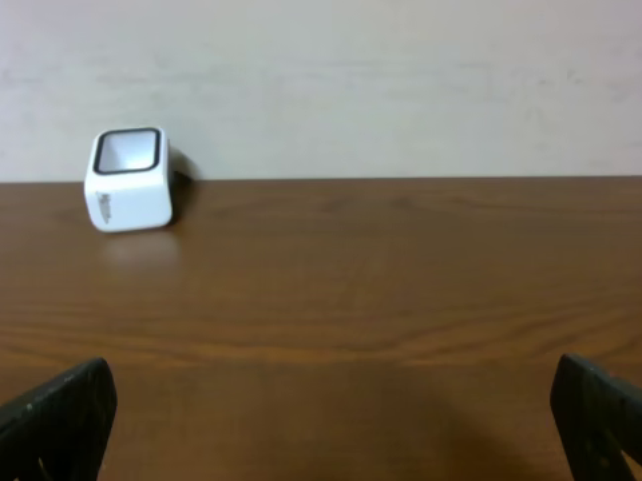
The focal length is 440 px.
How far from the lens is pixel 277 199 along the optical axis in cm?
57.5

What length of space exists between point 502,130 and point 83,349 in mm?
555

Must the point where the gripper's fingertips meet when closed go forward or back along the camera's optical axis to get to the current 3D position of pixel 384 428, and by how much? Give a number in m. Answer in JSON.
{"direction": "forward", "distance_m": 0.184}

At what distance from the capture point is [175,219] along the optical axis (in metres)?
0.534

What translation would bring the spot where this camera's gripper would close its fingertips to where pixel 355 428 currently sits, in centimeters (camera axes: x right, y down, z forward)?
(2.1, 8.7, 18.5)

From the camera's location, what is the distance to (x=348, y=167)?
24.53 inches

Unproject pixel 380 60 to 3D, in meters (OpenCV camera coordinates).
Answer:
(0.075, -0.228, 0.546)

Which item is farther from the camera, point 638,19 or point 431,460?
point 638,19

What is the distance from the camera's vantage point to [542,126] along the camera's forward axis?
58.6cm

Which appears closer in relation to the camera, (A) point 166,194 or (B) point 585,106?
(A) point 166,194

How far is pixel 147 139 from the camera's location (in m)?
0.527

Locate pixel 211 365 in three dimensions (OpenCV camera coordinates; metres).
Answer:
(-0.082, 0.095, 0.330)

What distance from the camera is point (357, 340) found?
0.349 meters

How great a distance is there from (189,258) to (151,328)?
10.6 cm

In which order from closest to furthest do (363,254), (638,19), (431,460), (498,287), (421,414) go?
1. (431,460)
2. (421,414)
3. (498,287)
4. (363,254)
5. (638,19)

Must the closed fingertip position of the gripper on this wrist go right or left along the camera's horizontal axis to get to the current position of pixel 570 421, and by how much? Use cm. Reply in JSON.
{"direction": "right", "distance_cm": 5.0}

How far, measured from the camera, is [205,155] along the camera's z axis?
0.616 meters

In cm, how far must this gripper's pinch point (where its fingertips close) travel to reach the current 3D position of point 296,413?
21.4

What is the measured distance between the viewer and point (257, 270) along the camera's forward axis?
43.7 cm

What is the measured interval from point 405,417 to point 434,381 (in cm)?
3.9

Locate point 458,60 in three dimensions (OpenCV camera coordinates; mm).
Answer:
(174, -228, 544)

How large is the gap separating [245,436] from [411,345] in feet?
0.468

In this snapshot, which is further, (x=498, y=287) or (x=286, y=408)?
(x=498, y=287)

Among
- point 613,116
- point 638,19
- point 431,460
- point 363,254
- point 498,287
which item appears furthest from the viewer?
point 613,116

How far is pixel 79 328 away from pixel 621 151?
701mm

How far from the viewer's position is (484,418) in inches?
11.08

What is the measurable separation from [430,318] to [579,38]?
42.4cm
